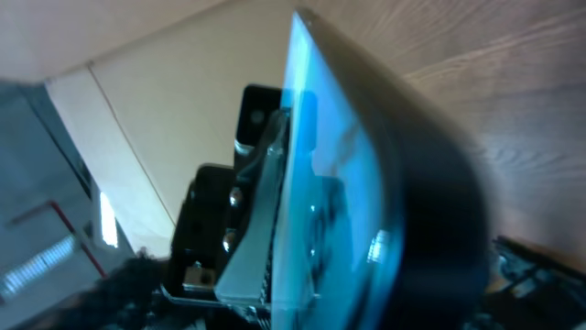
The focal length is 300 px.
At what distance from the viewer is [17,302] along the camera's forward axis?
3.887 meters

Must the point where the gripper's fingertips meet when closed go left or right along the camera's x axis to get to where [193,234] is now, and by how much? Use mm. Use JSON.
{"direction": "left", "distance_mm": 49}

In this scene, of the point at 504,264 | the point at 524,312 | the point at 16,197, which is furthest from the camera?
the point at 16,197

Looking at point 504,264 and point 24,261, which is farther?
point 24,261

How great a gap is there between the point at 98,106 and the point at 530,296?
1.144 meters

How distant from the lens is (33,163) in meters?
3.778

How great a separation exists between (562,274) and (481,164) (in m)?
0.197

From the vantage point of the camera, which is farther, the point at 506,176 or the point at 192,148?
the point at 192,148

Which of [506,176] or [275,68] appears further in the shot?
[275,68]

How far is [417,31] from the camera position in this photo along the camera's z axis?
49.5 cm

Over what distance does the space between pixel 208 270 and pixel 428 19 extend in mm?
491

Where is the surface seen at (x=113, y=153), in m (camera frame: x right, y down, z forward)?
(-0.570, -0.034, 0.950)

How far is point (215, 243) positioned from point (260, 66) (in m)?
0.848

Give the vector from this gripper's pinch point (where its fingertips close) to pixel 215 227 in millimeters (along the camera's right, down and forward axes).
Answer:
(-38, -2, 58)

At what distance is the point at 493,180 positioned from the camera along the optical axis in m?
0.510

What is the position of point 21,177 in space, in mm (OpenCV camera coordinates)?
(-3462, 172, 3792)

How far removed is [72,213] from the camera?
12.974ft

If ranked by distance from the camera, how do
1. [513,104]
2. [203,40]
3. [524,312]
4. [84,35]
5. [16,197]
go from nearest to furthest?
1. [513,104]
2. [524,312]
3. [84,35]
4. [203,40]
5. [16,197]

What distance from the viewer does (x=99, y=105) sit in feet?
3.018

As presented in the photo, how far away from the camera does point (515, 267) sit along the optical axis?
20.48 inches

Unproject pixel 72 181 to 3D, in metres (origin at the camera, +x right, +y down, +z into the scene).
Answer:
(-2.867, 0.225, 3.883)

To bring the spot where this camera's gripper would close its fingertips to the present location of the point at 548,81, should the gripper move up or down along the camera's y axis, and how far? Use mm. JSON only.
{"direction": "up", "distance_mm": 130}

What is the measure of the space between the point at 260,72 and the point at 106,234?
3.573 m

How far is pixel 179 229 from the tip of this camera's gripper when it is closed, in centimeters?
8.1

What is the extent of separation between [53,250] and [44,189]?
2.728ft

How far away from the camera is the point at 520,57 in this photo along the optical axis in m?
0.353

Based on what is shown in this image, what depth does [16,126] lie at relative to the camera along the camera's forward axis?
12.020 feet
